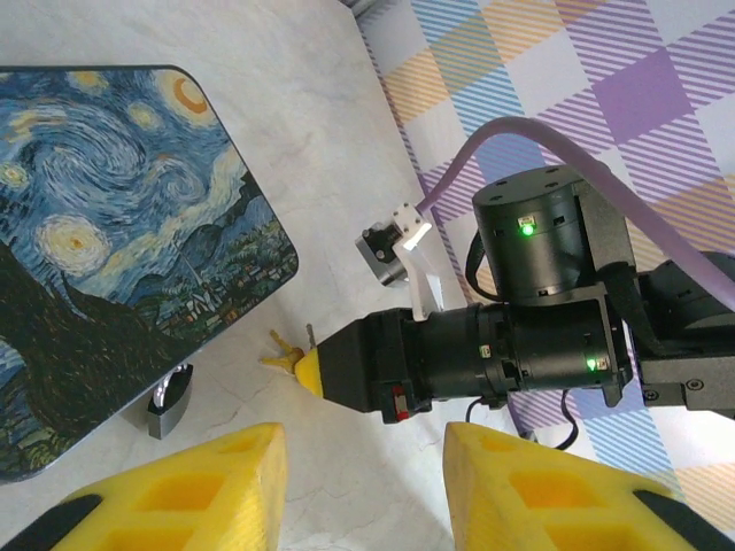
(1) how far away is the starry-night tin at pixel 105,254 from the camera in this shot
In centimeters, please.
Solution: roughly 17.0 centimeters
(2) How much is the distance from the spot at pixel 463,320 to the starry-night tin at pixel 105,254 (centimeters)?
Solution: roughly 19.0 centimeters
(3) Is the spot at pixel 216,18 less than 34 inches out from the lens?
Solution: yes
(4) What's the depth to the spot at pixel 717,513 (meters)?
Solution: roughly 0.594 meters
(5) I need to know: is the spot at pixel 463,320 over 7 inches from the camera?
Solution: yes
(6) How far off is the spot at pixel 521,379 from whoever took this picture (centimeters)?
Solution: roughly 24.9 centimeters
